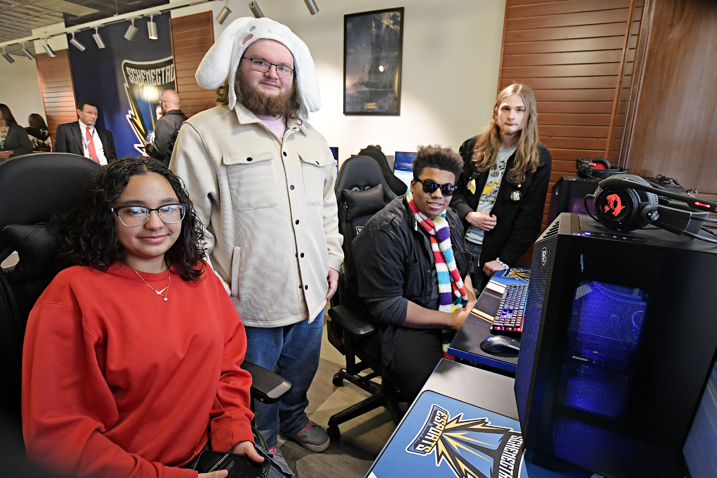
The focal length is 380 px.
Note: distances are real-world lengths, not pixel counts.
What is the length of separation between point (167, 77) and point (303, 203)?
5.67m

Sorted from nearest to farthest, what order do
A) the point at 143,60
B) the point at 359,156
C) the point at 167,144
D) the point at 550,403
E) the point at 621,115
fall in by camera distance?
the point at 550,403, the point at 359,156, the point at 621,115, the point at 167,144, the point at 143,60

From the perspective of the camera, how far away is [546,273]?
2.37 feet

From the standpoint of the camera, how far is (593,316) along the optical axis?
27.1 inches

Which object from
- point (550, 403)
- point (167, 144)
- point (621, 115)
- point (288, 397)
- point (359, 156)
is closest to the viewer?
point (550, 403)

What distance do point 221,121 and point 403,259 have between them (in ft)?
2.99

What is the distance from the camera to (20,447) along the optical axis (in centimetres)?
22

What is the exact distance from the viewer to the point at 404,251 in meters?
1.63

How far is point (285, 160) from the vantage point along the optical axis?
1.43m

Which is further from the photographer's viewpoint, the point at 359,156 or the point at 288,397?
the point at 359,156

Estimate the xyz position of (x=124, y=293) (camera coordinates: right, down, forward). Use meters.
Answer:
(-0.60, 0.14, 0.96)

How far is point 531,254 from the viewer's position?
11.3 ft

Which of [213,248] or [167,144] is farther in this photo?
[167,144]

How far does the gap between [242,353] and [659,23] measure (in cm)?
317

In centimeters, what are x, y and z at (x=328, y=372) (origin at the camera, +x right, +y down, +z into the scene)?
(-20, 89, 249)

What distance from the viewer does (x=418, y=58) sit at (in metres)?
3.91

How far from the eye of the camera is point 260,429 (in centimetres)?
158

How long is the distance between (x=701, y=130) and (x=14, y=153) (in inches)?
270

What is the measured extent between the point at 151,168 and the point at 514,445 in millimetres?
1166

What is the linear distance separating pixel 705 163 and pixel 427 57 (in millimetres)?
2544

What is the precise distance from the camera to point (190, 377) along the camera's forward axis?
3.38ft

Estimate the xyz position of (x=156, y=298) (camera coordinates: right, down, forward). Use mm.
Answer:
(-549, 163, 1020)

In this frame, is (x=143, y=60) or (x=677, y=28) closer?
(x=677, y=28)
